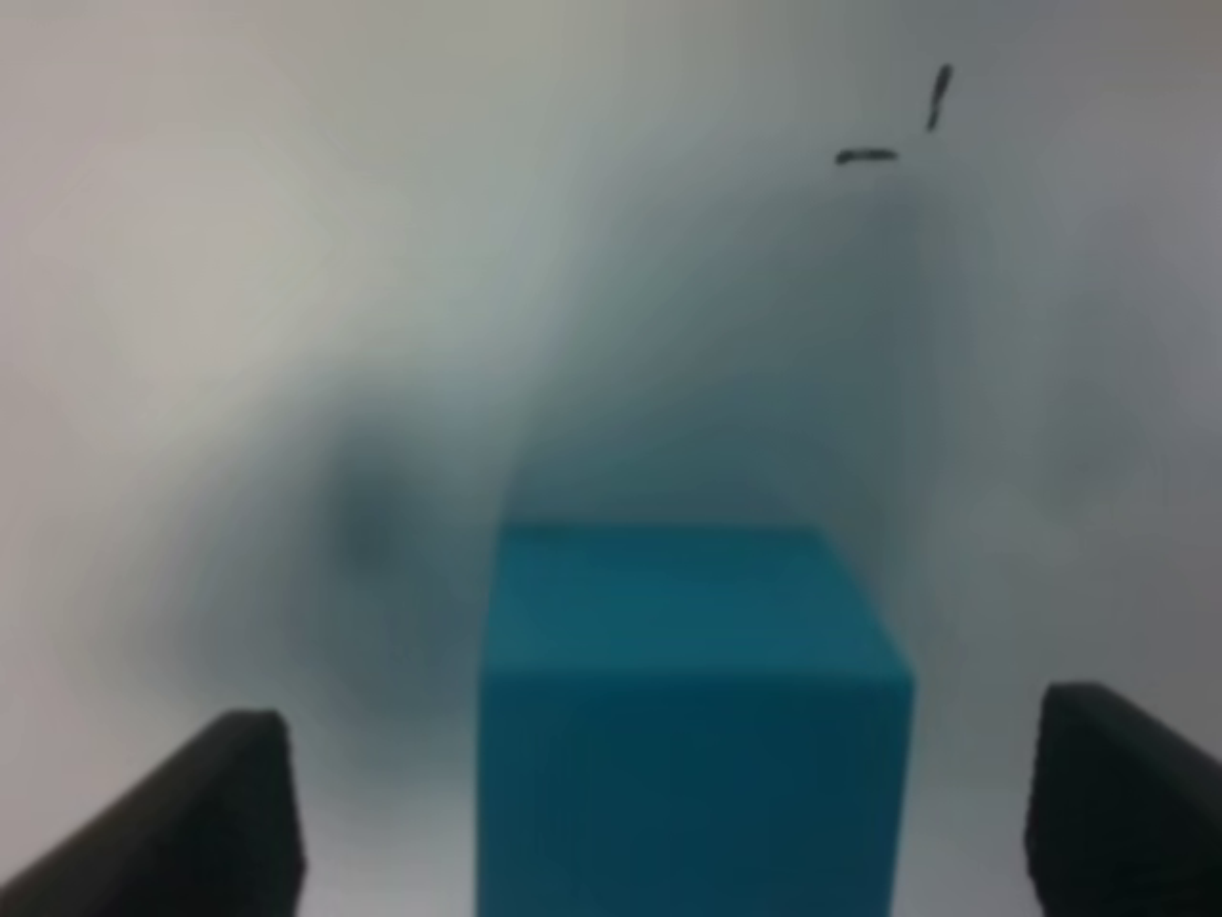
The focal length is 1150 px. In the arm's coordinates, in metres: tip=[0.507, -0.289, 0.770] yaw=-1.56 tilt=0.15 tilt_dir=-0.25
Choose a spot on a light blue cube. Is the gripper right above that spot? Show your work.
Light blue cube: pixel (688, 707)
Spot straight below the gripper: (651, 760)
Gap right in the image ≈ 0.003 m
Gap up in the image ≈ 0.011 m
Image right, in the arm's axes = (cos(yaw), sin(yaw)) = (cos(-1.56), sin(-1.56)) = (0.011, -1.000)
Image up, in the arm's axes = (-sin(yaw), cos(yaw)) = (1.000, 0.011)
Move = gap right · image right + gap up · image up = 0.003 · (0.011, -1.000) + 0.011 · (1.000, 0.011) = (0.011, -0.003) m
Target = tip + move = (0.507, -0.289) + (0.011, -0.003) = (0.518, -0.292) m
Distance to move = √(0.011² + (-0.003)²) = 0.011 m
Lined up (within 0.02 m)? 0.011 < 0.02, so yes
